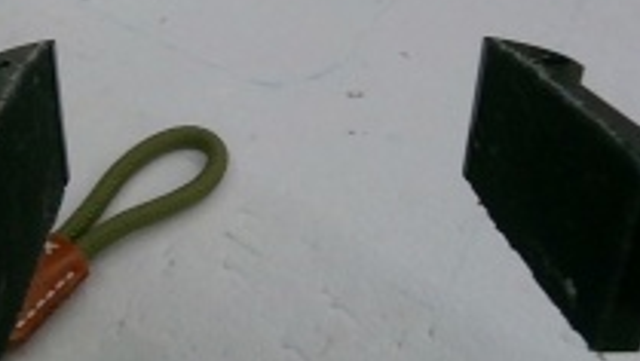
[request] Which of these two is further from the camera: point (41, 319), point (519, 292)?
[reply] point (519, 292)
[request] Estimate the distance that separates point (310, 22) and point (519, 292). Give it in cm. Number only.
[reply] 13.6
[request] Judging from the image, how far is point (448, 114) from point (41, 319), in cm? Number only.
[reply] 15.8
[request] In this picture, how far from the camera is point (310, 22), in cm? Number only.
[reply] 28.0
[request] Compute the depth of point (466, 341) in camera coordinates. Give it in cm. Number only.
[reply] 19.6
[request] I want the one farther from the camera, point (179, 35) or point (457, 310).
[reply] point (179, 35)
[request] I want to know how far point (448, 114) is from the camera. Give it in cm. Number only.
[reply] 25.4
